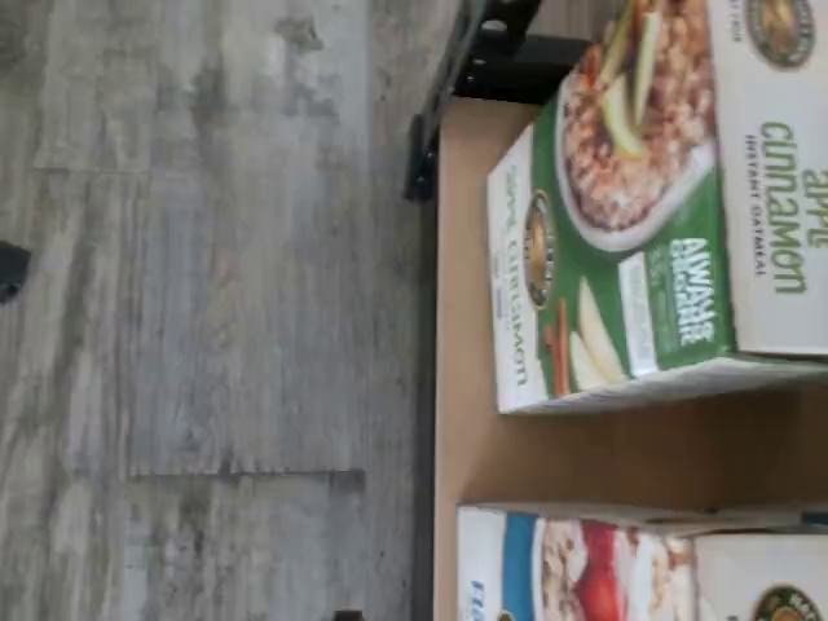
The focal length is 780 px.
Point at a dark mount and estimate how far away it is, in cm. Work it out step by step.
Pixel: (16, 259)
Edges: (15, 246), (15, 295)
Apparent size = 295 − 246 = 49 px
True size ≈ 2.9 cm
Depth = focal length × true size / apparent size = 780 × 2.9 / 49 = 46.2 cm
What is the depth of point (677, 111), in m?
0.223
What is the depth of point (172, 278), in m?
0.460
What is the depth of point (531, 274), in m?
0.333
